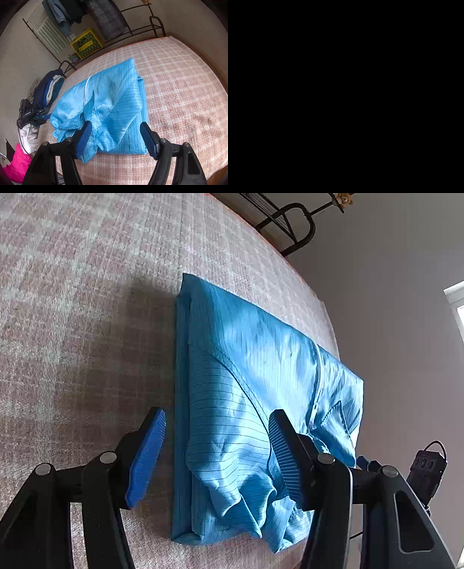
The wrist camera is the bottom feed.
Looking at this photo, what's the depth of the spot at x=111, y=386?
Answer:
16.5cm.
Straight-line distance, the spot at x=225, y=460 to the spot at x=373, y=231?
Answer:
156.0cm.
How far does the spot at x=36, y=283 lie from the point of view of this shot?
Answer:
12.2cm.
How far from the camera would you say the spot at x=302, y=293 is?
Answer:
58.3cm.
